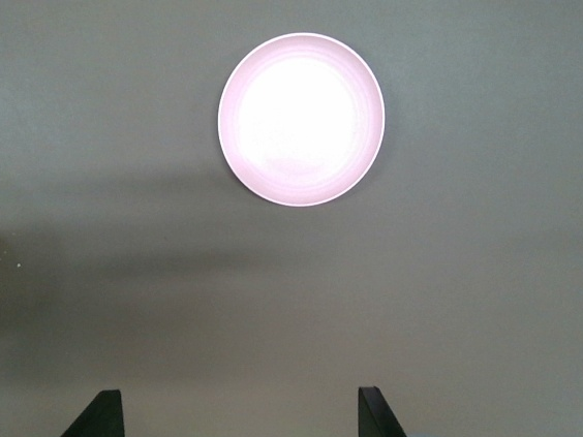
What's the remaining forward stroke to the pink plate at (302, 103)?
It's 0.340m.

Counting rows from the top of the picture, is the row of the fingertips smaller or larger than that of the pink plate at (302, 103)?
The row number is larger for the fingertips.

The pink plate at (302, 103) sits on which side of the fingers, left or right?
Right, I think.

